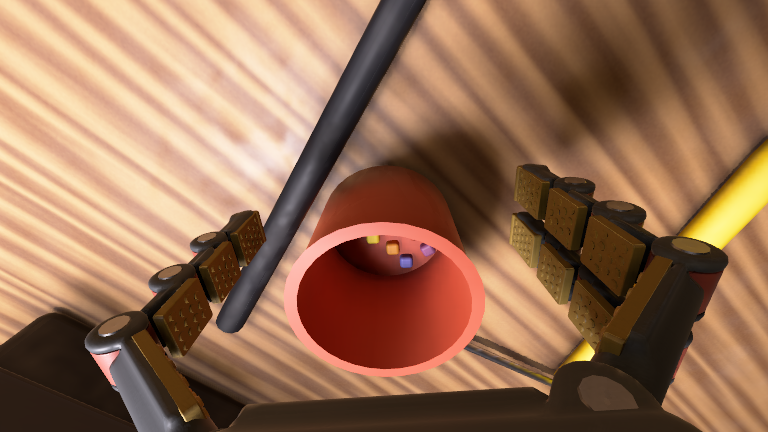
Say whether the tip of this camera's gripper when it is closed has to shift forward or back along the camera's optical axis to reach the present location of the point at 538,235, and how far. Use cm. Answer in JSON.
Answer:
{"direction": "back", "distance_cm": 2.3}

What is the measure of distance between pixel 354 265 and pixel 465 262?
0.439ft

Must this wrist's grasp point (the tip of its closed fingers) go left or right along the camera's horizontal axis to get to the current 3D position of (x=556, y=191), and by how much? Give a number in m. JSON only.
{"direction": "right", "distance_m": 0.066}

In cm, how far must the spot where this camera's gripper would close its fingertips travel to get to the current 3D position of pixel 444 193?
9.5

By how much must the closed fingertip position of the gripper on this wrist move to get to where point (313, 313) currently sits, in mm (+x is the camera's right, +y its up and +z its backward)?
(-45, -61, -28)

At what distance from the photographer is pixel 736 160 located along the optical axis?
233 millimetres

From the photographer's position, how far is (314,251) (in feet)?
0.52

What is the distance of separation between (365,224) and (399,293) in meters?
0.12

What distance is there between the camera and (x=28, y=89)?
221mm

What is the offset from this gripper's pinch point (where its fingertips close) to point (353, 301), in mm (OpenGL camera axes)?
(-24, -65, -70)

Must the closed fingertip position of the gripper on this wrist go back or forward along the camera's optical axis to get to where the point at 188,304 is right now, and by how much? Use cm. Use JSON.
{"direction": "back", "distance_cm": 6.1}

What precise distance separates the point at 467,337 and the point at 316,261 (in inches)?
4.25

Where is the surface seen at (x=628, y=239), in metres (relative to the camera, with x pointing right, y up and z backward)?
(0.069, -0.007, -0.090)

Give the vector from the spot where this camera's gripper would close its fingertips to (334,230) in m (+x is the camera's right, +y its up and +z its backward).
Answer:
(-0.027, -0.008, 0.007)

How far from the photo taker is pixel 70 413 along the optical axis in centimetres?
24.0

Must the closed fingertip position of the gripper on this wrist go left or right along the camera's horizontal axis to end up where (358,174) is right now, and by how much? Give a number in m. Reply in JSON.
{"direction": "left", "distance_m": 0.020}

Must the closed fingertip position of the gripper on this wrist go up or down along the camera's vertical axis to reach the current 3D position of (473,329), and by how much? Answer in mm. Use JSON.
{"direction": "down", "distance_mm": 65}

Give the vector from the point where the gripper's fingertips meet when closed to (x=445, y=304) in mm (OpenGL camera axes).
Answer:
(40, -60, -44)

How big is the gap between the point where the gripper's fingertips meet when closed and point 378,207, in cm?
0.6

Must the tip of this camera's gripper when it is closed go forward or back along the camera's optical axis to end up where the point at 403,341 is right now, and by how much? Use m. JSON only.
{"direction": "forward", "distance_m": 0.043}
